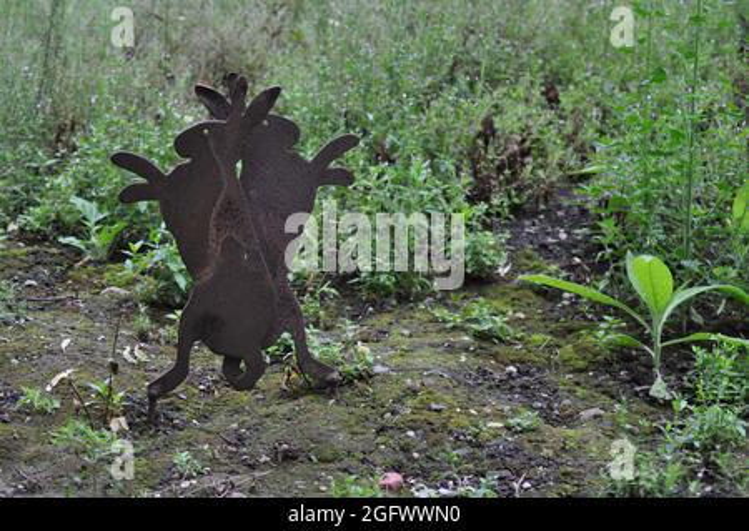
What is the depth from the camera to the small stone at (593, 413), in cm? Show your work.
Opposite edges: (579, 417), (603, 410)
Real size parallel to the image plane ≈ 8.2 cm
Size in pixels = √((603 - 579)² + (417 - 410)²) = 25 px
Focal length ≈ 1170 px
Depth = focal length · real size / size in pixels = 1170 · 8.2 / 25 = 383.8 cm
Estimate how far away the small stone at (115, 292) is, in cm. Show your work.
Opposite edges: (102, 290), (130, 294)
Real size parallel to the image plane ≈ 10.5 cm
Size in pixels = √((130 - 102)² + (294 - 290)²) = 28 px
Depth = focal length · real size / size in pixels = 1170 · 10.5 / 28 = 438.8 cm
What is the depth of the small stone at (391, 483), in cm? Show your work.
Opposite edges: (378, 481), (403, 481)
Real size parallel to the image plane ≈ 6.8 cm
Size in pixels = 403 - 378 = 25 px
Depth = focal length · real size / size in pixels = 1170 · 6.8 / 25 = 318.2 cm
